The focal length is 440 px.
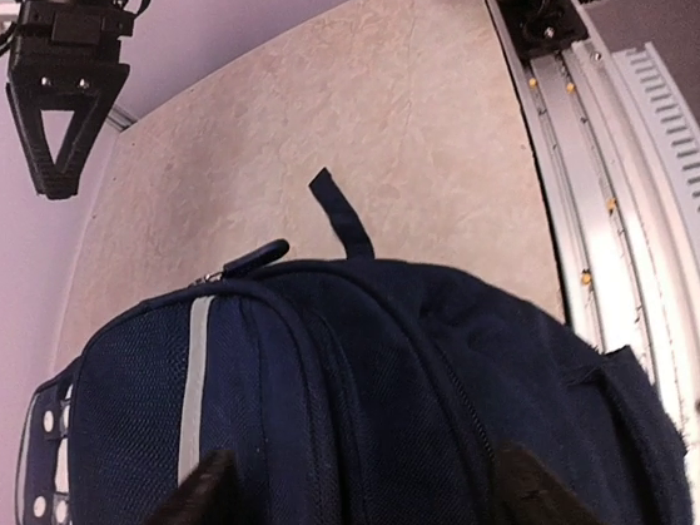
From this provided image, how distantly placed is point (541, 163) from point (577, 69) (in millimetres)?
100

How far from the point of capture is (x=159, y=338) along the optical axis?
157 millimetres

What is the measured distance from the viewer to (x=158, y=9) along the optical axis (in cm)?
59.8

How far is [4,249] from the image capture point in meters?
0.570

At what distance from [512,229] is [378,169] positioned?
0.449 feet

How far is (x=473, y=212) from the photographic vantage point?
0.315 meters

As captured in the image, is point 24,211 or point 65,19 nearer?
point 65,19

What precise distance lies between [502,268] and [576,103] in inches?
5.88

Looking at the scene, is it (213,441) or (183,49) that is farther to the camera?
(183,49)

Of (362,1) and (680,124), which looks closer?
(680,124)

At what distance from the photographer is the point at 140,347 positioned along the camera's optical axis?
0.526 ft

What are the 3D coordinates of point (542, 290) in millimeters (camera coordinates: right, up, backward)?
(124, -18, -266)

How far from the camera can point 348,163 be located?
1.319ft

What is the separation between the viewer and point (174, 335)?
0.154m

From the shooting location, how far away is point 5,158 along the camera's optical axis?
1.919 ft

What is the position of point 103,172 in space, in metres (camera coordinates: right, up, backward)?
(-0.491, 0.175, -0.773)

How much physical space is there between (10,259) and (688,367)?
844 millimetres
